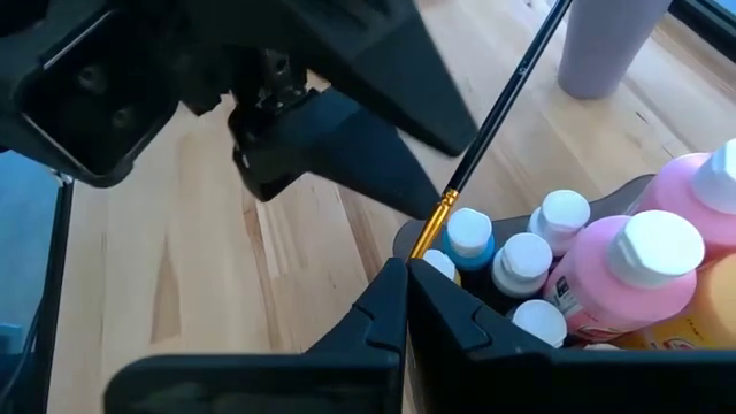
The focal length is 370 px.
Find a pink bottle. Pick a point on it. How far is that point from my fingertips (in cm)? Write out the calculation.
Where the fingertips would meet: at (411, 269), depth ≈ 10.9 cm
Pink bottle: at (619, 286), depth ≈ 16.1 cm
Ahead = object depth − fingertip depth = 16.1 − 10.9 = 5.2 cm
Right of the fingertips ≈ 9.6 cm
Down from the fingertips ≈ 1.7 cm
Total distance = √(ahead² + right² + down²) = √(5.2² + 9.6² + 1.7²) = 11.0 cm
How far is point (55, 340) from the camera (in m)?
0.366
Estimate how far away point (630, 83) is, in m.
0.370
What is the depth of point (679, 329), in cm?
18.1
